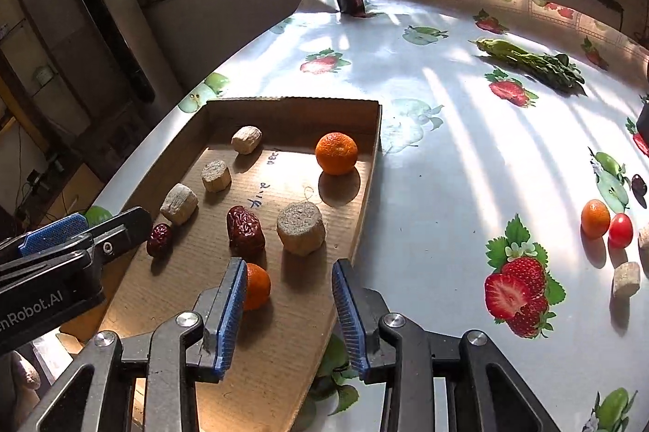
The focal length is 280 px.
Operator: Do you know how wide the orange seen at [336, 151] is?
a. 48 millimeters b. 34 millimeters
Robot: b
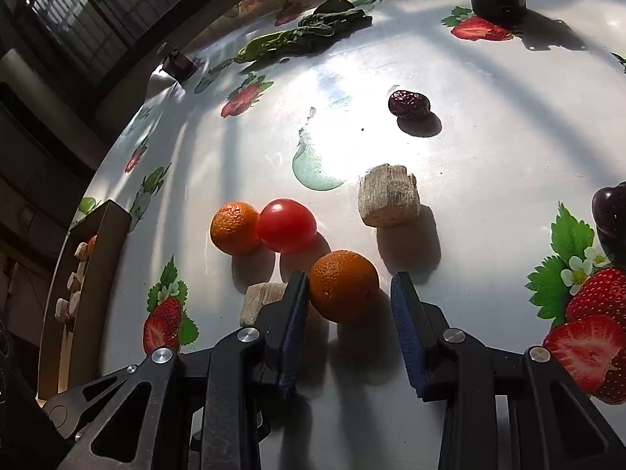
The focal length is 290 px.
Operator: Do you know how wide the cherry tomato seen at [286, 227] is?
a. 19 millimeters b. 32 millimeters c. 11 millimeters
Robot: b
